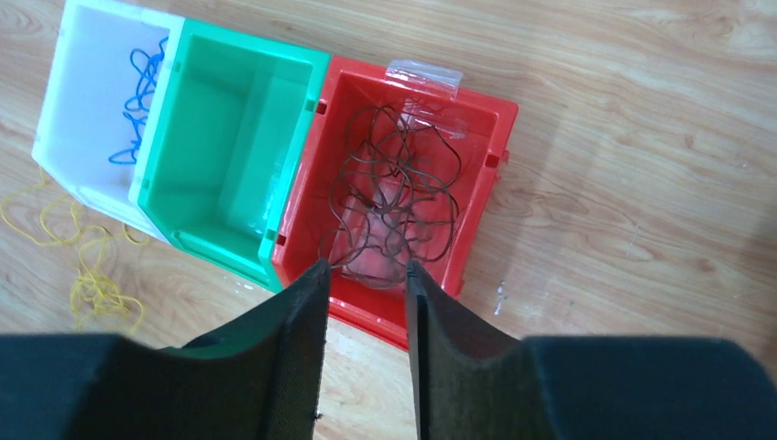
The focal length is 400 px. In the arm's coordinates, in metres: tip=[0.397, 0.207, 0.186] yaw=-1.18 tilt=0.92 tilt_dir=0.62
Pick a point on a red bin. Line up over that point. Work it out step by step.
Red bin: pixel (478, 214)
Going straight down, the gripper lands at: (438, 247)
Offset right in the image ≈ 0.036 m
Offset up in the image ≈ 0.023 m
Image right, in the arm's axes = (cos(yaw), sin(yaw)) = (cos(-1.18), sin(-1.18)) = (0.381, -0.925)
Image up, in the arm's axes = (-sin(yaw), cos(yaw)) = (0.925, 0.381)
Move = offset right × image right + offset up × image up = 0.036 × (0.381, -0.925) + 0.023 × (0.925, 0.381) = (0.035, -0.025) m
Goal = tip + move = (0.397, 0.207) + (0.035, -0.025) = (0.432, 0.182) m
Distance to move = √(0.035² + (-0.025)²) = 0.043 m
Lined up before moving (within 0.02 m)? 0.043 ≥ 0.02, so no
